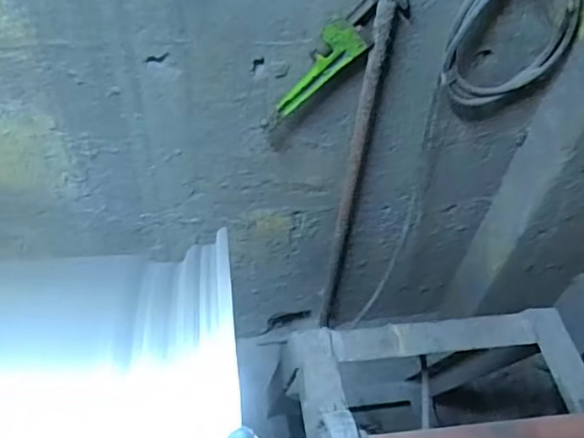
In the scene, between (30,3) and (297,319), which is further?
(297,319)

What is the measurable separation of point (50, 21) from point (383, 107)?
0.471 m

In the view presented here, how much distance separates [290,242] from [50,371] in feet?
2.308

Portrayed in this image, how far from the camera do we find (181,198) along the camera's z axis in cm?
99.8

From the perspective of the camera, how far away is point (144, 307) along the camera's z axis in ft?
1.575

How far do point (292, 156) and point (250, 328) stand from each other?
0.487 meters

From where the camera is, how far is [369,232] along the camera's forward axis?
1107 mm

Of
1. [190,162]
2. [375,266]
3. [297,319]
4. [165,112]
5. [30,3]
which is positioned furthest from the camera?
[297,319]

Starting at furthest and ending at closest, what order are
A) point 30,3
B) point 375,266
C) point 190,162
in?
point 375,266 → point 190,162 → point 30,3

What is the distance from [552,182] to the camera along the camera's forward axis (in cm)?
89.8

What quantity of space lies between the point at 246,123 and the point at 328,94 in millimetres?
130

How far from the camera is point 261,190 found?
3.264 ft

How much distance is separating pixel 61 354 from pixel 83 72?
18.36 inches

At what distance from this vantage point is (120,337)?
0.455 metres

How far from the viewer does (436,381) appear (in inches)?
43.78

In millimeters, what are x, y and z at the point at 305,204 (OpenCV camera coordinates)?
(24, -26, 1031)

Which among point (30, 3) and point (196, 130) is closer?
point (30, 3)

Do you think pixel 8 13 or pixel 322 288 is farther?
pixel 322 288

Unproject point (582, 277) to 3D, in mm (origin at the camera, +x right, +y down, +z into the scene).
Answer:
(532, 107, 1072)

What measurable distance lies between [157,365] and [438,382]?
79.7cm

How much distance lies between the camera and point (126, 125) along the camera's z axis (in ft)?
2.795

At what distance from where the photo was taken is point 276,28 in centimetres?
77.4

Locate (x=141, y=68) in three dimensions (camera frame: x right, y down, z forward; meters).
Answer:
(-0.202, -0.202, 0.788)
